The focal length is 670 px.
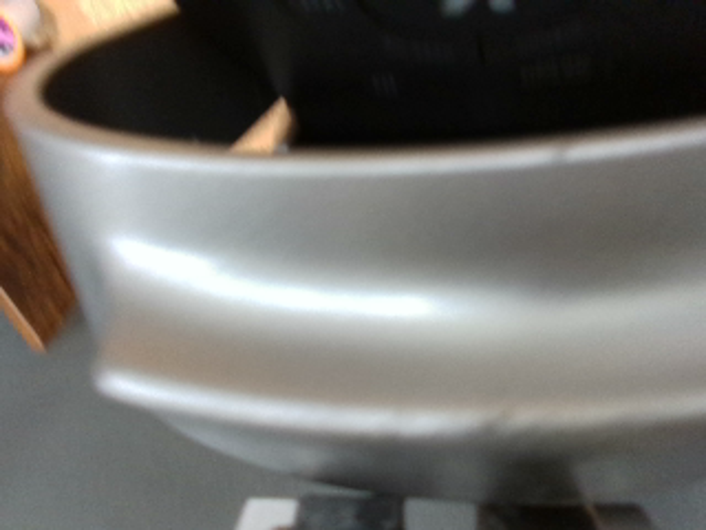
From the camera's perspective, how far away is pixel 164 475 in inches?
15.19

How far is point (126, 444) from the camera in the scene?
0.406 meters

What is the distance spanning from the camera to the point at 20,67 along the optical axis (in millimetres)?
509

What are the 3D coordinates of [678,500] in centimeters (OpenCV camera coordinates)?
(15.3, 11.5, 33.2)

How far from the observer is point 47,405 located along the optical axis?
45.2 cm

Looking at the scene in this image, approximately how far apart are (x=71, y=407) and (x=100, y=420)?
1.19 inches

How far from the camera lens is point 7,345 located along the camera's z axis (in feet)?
1.697

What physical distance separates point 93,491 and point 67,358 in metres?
0.134

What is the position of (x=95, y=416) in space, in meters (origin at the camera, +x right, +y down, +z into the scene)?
(-0.170, 0.096, 0.431)

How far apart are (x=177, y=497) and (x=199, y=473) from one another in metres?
0.017

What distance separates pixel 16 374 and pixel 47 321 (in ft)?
0.155

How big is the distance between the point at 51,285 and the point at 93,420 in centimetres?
14.6

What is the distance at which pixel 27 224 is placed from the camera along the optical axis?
505 millimetres

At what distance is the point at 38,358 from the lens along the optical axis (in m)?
0.498

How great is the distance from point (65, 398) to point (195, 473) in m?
0.127

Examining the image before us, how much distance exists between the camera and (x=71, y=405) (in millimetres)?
446

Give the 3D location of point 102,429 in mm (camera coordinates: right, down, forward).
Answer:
(-161, 102, 420)

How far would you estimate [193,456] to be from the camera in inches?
15.49
